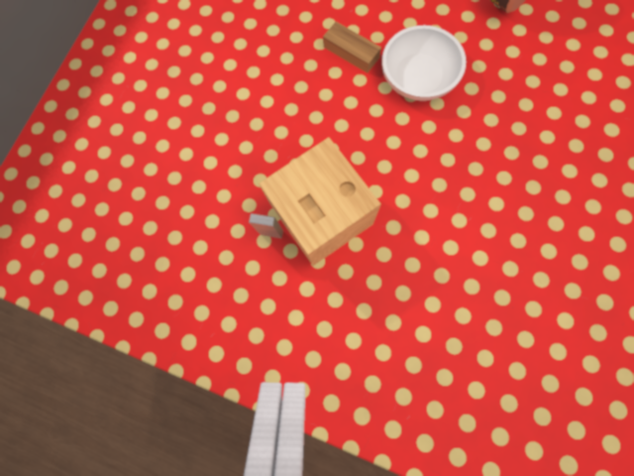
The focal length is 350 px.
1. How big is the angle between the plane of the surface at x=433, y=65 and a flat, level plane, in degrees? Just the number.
1
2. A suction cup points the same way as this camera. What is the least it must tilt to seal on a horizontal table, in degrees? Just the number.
13
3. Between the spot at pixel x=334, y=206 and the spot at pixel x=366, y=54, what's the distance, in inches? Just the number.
9.0
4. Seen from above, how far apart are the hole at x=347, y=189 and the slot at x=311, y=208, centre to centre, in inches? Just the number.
1.6
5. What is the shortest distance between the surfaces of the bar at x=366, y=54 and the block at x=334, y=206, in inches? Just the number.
5.4
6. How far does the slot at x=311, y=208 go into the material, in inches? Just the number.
0.4
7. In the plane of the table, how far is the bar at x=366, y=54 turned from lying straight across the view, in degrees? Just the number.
36
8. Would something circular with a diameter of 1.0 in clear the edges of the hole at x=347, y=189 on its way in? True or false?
false
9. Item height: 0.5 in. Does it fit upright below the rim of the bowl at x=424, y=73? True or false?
true
